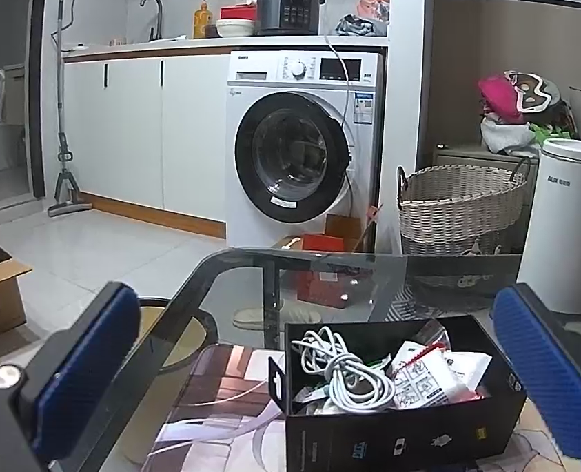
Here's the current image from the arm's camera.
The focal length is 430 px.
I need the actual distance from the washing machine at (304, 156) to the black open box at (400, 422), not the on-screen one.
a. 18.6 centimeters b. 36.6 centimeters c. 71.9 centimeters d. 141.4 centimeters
d
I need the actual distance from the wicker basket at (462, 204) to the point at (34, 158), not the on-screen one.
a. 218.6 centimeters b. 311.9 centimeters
a
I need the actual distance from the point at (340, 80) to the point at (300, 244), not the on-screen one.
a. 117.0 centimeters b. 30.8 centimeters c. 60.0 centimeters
c
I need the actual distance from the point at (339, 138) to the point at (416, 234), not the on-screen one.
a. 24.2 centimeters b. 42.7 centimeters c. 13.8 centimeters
b
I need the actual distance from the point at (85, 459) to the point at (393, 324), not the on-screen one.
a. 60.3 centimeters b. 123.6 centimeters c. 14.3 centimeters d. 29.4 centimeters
d
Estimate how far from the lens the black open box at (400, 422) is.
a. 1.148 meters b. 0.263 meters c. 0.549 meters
b
